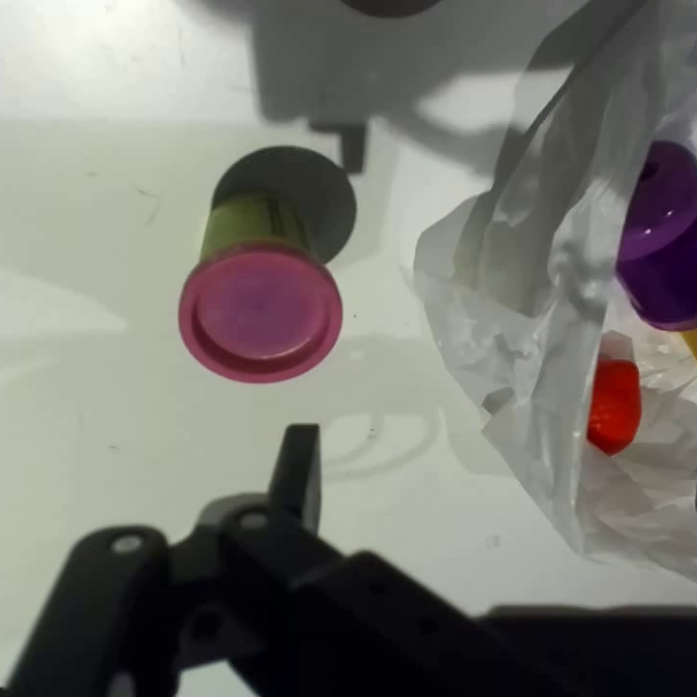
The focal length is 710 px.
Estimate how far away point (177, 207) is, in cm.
25.0
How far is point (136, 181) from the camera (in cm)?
24.2
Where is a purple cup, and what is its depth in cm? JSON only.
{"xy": [683, 257], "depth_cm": 25.0}
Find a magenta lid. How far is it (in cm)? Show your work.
Location: (262, 301)
Endpoints: (179, 313), (342, 313)
Size in the image = 342 - 179 = 163 px
True size ≈ 5.0 cm
Depth = focal length × true size / size in the image = 710 × 5.0 / 163 = 21.8 cm
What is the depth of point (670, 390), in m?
0.342
